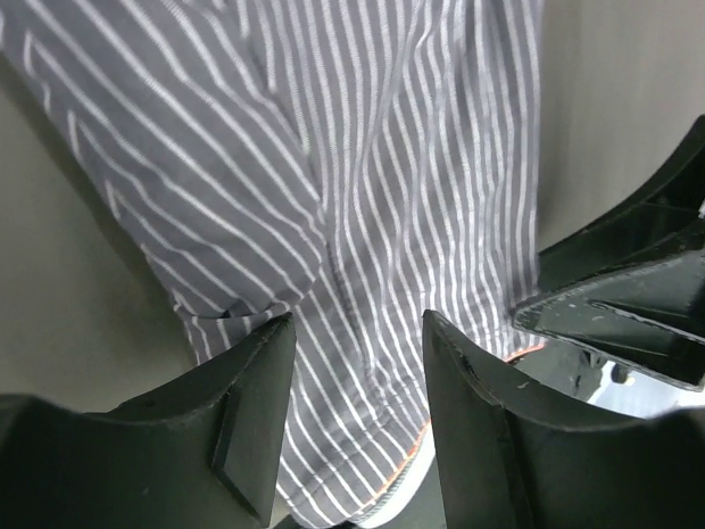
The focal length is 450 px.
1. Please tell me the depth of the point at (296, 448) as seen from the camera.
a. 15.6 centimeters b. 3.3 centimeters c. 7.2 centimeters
a
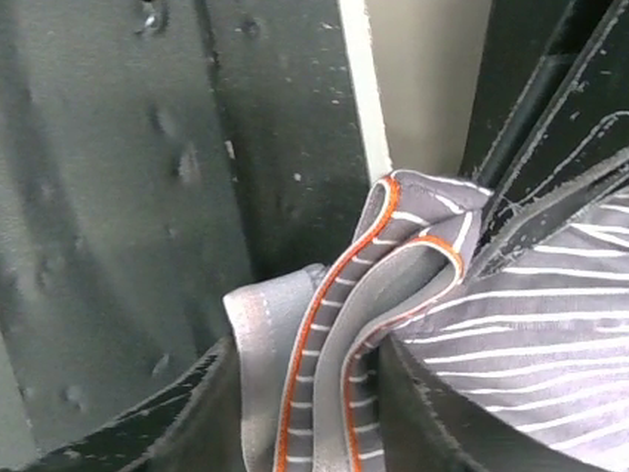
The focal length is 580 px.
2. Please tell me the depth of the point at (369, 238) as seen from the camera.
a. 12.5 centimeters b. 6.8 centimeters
a
